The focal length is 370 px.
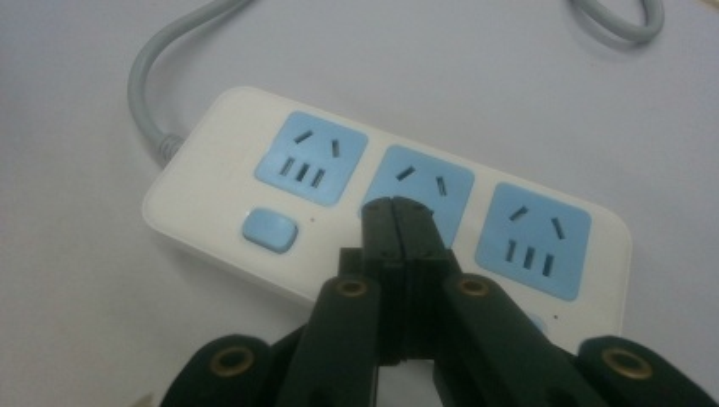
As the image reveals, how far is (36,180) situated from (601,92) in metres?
0.282

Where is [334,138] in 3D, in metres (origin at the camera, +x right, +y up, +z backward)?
(-0.009, 0.025, -0.144)

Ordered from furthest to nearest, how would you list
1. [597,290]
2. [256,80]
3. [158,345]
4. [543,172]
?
[256,80], [543,172], [158,345], [597,290]

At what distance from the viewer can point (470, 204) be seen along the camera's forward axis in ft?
0.430

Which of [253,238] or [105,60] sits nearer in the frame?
[253,238]

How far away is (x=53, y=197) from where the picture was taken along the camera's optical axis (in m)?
0.168

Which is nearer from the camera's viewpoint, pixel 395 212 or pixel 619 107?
pixel 395 212

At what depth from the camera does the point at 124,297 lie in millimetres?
148

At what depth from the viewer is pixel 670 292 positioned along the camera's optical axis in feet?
0.484

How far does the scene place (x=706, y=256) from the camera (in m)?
0.154

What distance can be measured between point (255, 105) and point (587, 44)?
0.608 ft

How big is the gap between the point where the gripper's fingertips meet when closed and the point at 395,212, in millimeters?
16

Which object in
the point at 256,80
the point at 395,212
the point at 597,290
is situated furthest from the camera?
the point at 256,80

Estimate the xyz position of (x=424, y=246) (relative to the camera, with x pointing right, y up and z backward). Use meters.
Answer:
(0.014, -0.010, -0.081)

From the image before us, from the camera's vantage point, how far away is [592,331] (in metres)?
0.113

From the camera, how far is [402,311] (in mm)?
79

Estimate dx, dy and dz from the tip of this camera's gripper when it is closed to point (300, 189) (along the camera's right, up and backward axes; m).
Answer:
(-0.030, 0.012, -0.022)

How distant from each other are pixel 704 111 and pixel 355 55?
0.593 feet

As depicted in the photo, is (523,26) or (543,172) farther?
(523,26)

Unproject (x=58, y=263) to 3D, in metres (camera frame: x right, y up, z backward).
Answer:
(-0.127, -0.026, -0.155)

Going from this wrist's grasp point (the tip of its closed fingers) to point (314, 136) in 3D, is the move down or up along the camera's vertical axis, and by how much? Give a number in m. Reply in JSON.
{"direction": "up", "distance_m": 0.033}

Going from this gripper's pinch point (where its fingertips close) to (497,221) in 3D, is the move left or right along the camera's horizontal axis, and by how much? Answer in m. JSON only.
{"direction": "right", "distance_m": 0.039}

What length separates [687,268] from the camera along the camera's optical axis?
15.1 centimetres

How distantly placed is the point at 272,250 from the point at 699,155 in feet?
0.661

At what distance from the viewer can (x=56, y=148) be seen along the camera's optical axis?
17.9cm

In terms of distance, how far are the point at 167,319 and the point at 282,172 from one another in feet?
0.245

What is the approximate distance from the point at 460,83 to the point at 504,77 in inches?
0.97
